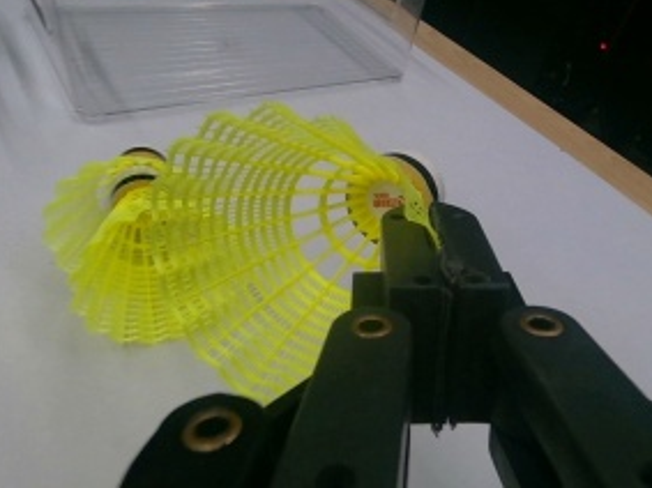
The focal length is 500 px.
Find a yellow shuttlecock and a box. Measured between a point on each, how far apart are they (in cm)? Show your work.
Yellow shuttlecock: at (95, 212), depth ≈ 20.6 cm
Box: at (190, 21), depth ≈ 41.6 cm
Gap in the image plane ≈ 16.4 cm
Depth gap = 41.6 - 20.6 = 21.0 cm
Straight-line distance = sqrt(gap in the image plane^2 + depth gap^2) = sqrt(16.4^2 + 21.0^2) = 26.6 cm
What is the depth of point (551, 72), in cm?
171.2
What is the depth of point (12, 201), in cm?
23.8
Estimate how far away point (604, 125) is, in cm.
176.2
